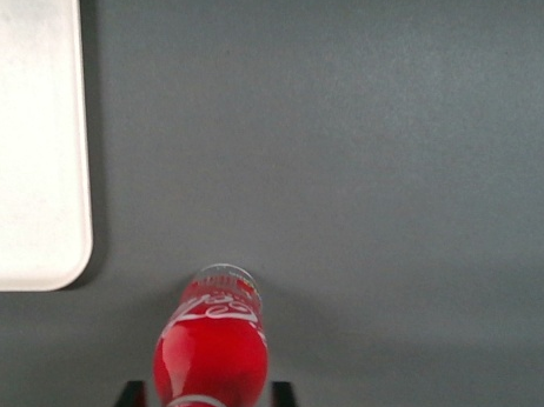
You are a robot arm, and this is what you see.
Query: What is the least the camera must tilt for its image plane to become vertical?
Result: 85°
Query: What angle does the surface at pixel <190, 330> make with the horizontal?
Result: 69°
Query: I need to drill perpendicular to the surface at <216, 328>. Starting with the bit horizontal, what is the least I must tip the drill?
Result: 20°
